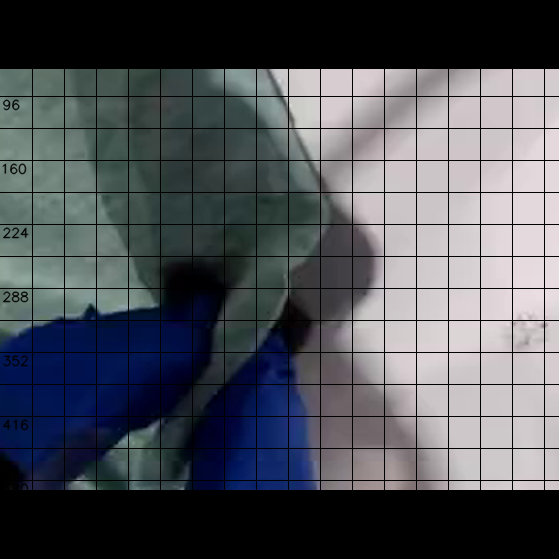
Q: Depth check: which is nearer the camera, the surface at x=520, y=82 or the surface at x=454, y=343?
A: surface at x=520, y=82
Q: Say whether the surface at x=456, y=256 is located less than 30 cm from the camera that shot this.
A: Yes.
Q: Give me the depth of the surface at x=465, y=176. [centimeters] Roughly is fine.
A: 15
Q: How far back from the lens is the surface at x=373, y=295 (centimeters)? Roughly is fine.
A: 17
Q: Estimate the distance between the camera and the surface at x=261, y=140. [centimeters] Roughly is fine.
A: 14
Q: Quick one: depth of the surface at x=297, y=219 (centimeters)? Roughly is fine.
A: 14
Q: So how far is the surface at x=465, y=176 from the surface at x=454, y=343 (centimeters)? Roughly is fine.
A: 3
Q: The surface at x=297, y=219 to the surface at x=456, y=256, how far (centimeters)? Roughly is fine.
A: 3
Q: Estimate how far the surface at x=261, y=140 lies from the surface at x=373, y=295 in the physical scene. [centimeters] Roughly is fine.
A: 4
